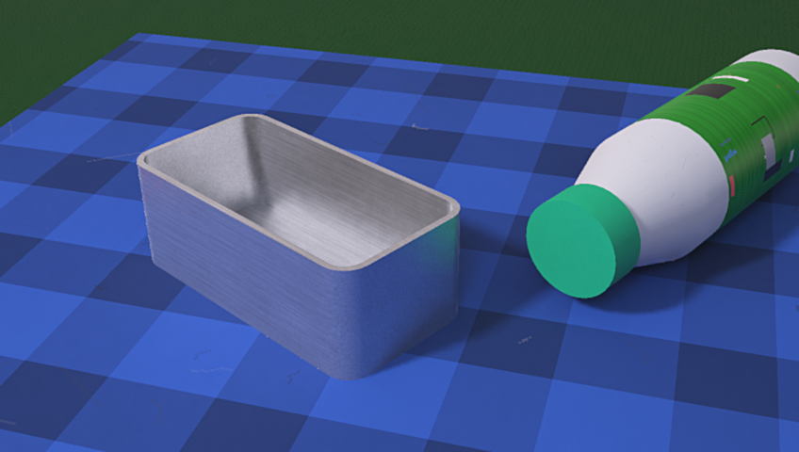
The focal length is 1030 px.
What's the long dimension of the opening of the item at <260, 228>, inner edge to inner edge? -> around 91 millimeters
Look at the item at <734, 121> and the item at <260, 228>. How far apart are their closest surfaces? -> around 22 millimeters
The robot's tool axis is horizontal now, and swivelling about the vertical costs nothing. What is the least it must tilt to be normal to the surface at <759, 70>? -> around 87 deg
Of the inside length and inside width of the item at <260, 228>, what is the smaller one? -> around 44 millimeters
